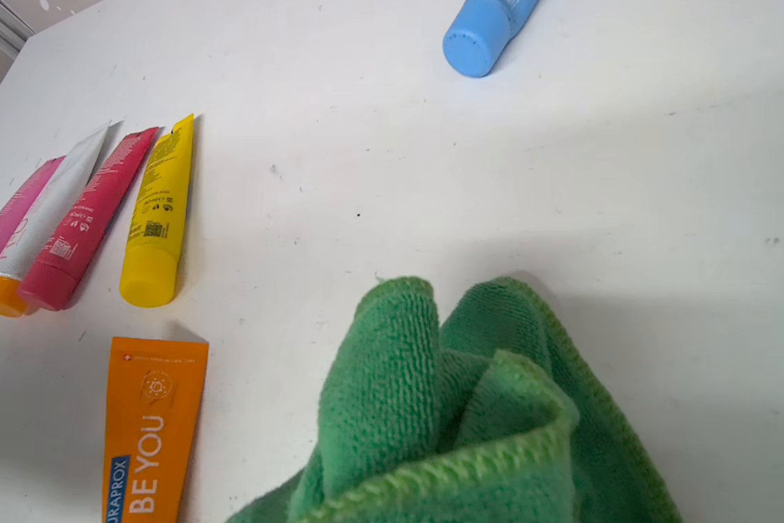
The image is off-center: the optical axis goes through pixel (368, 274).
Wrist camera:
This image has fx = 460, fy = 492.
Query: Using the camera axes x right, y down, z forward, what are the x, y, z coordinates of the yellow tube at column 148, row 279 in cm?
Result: [-11.5, 0.3, 23.6]
